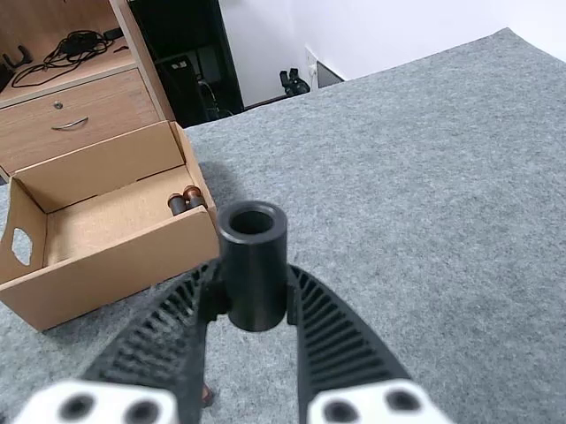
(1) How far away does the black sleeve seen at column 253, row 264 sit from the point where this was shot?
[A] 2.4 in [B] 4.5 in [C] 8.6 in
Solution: [B]
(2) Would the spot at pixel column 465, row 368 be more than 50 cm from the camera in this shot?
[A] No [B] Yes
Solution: [A]
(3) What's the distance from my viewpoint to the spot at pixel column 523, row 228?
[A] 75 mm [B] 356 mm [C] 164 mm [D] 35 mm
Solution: [B]
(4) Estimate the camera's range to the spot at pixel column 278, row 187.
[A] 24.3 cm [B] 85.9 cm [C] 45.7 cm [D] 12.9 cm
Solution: [C]
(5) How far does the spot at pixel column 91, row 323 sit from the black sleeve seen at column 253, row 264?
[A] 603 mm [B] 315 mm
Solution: [B]
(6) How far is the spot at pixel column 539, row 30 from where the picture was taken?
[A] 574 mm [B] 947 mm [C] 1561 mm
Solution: [A]
